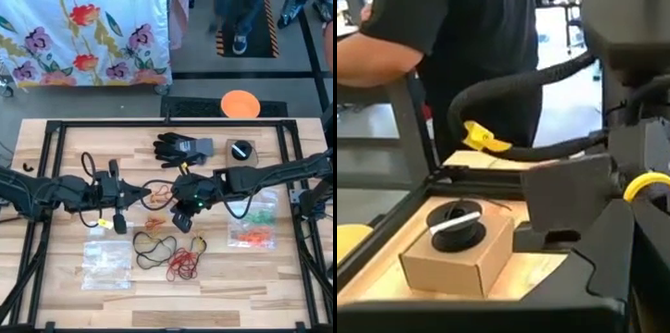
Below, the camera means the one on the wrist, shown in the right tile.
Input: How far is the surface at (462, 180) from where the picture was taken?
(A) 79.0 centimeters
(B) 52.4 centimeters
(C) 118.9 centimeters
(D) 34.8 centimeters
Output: A
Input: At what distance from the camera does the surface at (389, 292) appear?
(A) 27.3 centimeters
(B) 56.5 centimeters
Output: B
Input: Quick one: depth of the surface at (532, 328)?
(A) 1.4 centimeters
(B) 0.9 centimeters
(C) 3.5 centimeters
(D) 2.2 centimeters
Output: C
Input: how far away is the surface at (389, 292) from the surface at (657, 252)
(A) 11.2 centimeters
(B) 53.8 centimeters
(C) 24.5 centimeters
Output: B
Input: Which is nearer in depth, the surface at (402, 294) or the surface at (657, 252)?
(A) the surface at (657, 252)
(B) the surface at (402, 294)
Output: A
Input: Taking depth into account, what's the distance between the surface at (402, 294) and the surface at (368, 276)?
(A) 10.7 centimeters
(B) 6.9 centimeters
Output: B
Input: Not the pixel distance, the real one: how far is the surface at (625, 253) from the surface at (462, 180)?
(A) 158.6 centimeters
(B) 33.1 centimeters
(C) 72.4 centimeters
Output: C
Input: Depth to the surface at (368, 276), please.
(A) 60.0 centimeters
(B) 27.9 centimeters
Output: A
